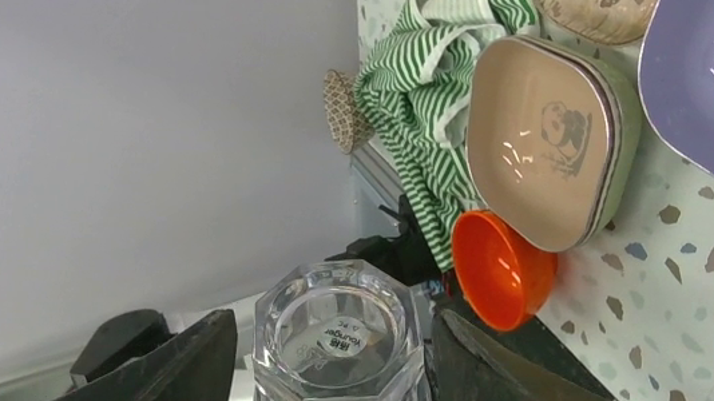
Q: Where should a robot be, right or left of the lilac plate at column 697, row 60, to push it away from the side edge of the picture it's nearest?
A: right
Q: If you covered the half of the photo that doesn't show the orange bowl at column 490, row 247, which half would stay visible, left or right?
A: right
